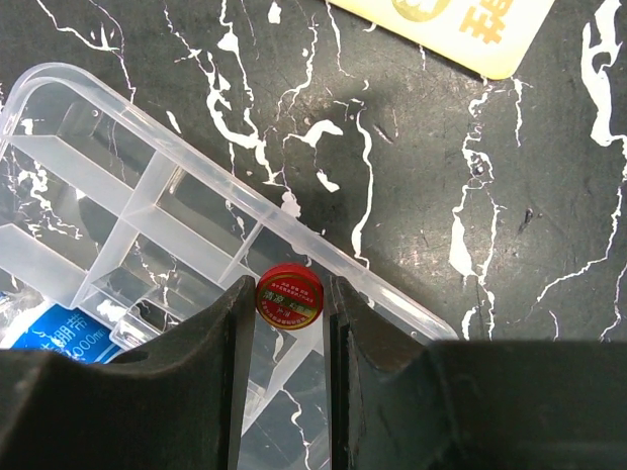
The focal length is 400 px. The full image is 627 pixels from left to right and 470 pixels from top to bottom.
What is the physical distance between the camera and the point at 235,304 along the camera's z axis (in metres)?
0.107

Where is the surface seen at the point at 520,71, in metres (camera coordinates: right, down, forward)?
(0.079, -0.062, 0.151)

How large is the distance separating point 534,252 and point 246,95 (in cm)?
13.7

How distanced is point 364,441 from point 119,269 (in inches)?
6.28

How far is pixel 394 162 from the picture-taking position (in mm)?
163

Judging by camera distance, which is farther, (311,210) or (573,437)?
(311,210)

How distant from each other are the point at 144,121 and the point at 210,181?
3.8 cm

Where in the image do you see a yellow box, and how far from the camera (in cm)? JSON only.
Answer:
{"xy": [443, 16], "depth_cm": 14.1}

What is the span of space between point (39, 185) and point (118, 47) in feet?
0.238

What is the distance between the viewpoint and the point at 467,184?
16.3 cm

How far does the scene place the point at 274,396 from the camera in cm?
19.7

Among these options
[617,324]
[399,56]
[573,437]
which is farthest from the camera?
[617,324]

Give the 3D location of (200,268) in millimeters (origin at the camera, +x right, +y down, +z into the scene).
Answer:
(-50, 15, 175)

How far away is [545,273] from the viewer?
170mm

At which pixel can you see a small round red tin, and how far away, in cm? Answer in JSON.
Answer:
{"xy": [288, 296], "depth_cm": 14.6}

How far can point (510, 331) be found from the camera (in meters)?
0.178

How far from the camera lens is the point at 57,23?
0.526ft

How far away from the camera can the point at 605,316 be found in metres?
0.172

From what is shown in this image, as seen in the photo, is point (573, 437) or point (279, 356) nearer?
point (573, 437)
